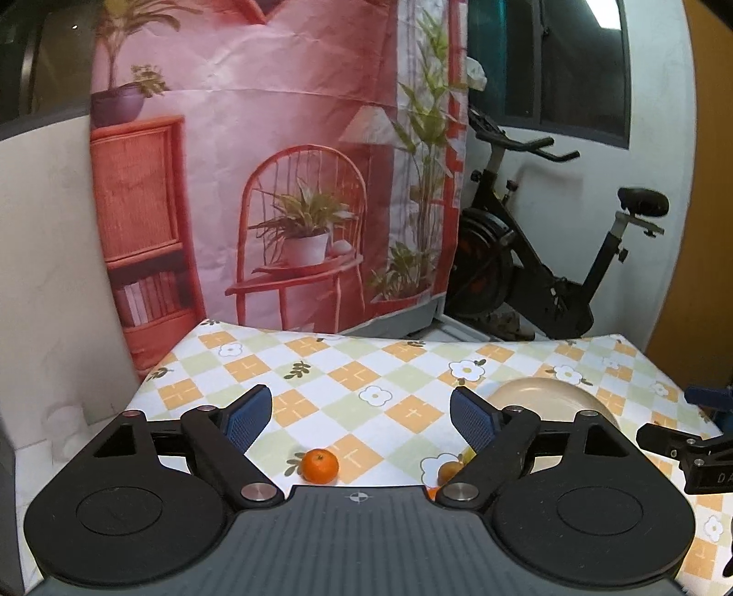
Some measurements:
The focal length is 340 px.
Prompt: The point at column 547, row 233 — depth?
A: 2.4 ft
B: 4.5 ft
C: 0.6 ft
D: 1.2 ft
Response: B

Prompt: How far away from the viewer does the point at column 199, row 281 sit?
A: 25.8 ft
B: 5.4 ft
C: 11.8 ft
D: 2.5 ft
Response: D

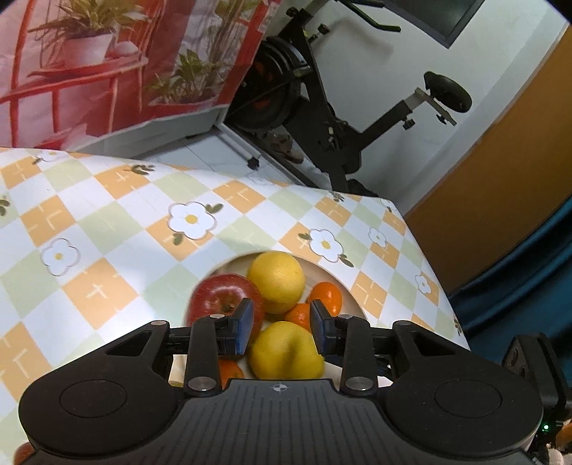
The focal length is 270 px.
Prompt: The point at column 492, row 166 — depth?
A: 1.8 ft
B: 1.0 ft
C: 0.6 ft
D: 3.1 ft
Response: A

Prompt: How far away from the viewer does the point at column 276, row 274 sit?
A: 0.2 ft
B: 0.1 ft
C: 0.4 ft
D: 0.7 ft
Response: D

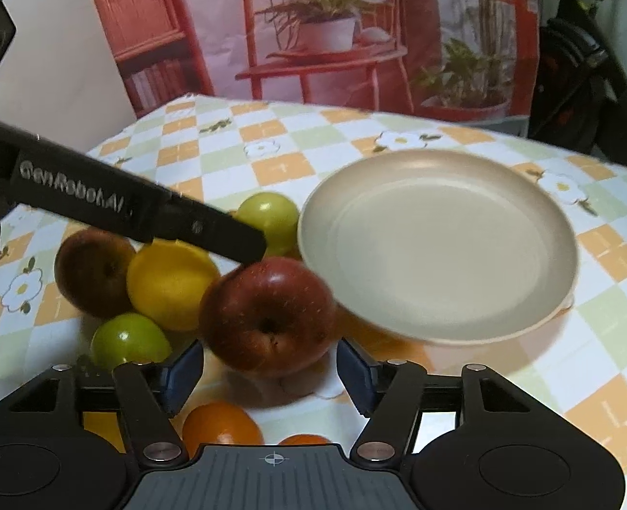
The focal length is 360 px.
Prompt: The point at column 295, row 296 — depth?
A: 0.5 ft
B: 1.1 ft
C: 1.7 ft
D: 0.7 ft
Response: A

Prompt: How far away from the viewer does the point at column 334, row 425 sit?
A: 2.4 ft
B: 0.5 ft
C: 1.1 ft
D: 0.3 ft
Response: B

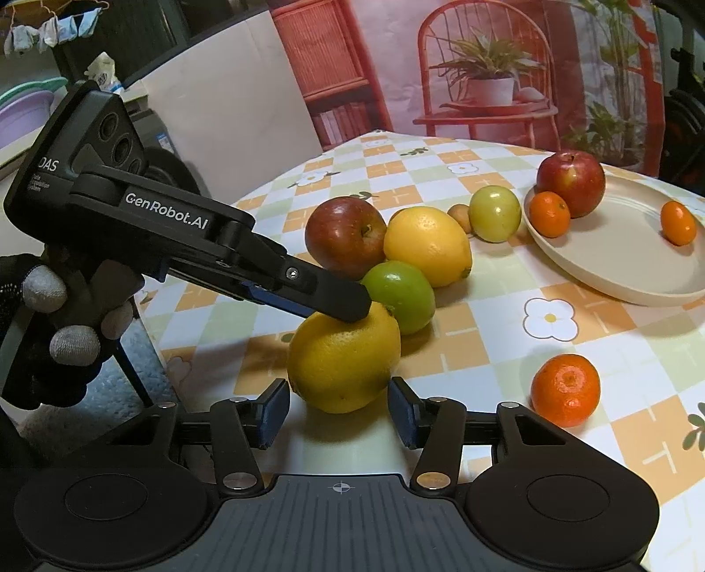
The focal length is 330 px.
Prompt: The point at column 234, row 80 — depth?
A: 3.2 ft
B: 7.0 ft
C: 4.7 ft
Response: A

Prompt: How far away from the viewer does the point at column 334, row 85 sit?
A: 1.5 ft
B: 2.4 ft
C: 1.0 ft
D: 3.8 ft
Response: B

